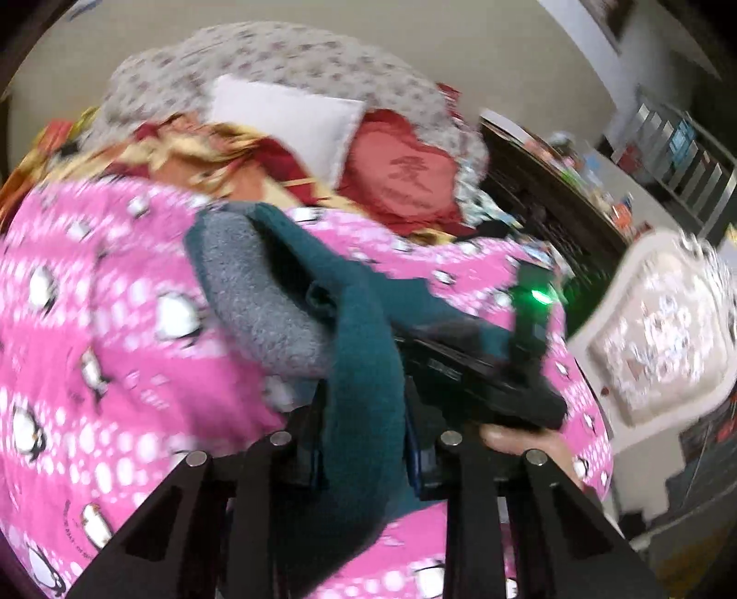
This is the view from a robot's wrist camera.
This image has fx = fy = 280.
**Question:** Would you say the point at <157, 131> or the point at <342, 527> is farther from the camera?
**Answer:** The point at <157, 131> is more distant.

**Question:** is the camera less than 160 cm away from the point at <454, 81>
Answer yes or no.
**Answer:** Yes.

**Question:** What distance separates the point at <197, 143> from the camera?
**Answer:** 44.7 cm or so.

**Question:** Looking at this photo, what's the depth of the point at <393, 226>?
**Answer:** About 73.6 cm from the camera.

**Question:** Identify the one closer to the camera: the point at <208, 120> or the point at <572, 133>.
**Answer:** Going with the point at <208, 120>.

